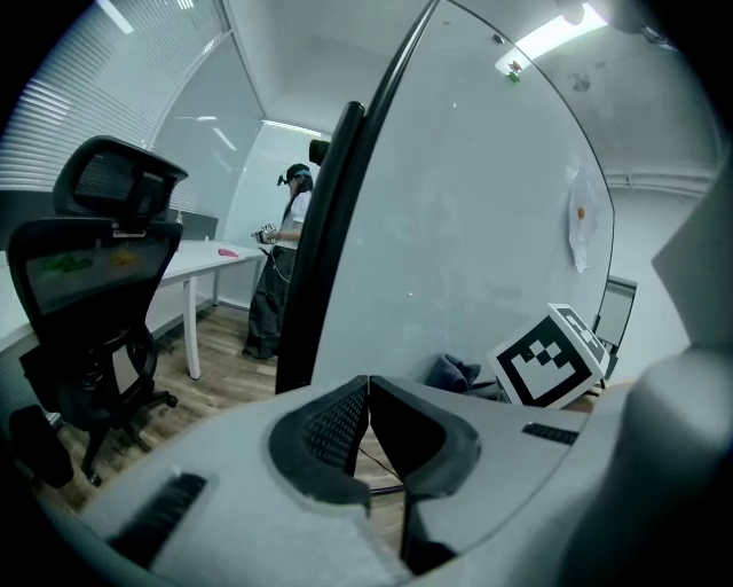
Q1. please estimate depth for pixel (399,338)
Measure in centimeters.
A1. ~19.9 centimeters

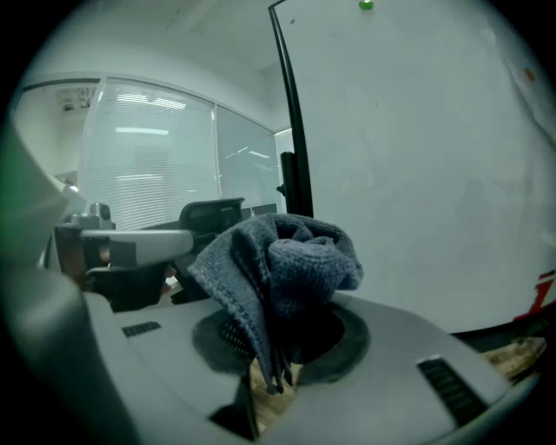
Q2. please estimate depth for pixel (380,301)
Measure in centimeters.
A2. ~15.3 centimeters

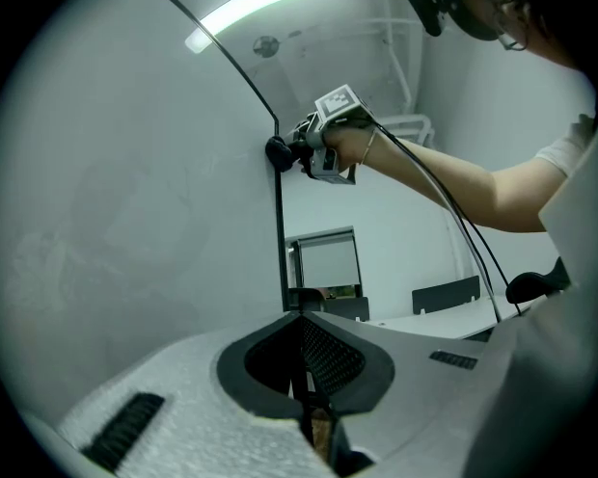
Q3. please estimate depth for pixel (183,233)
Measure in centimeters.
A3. ~11.0 centimeters

